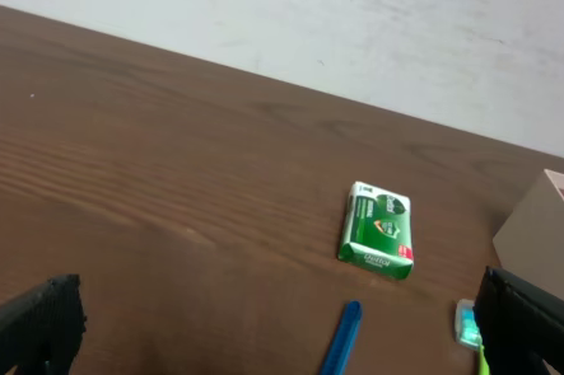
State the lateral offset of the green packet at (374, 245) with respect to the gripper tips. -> Something like 8.2 centimeters right.
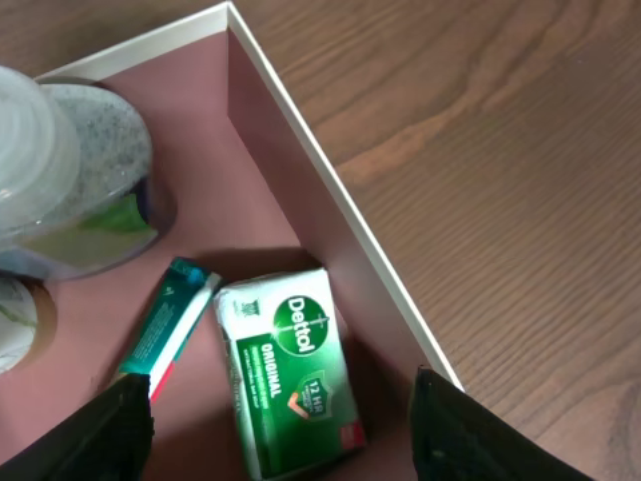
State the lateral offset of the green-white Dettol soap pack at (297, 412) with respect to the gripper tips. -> Something like 1.2 centimeters right.
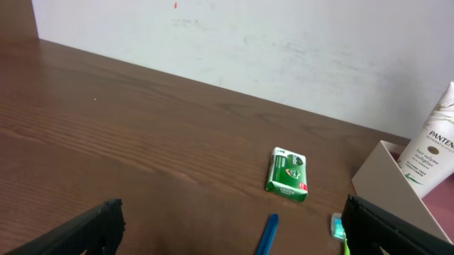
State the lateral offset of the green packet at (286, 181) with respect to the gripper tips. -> Something like 8.3 centimeters right.
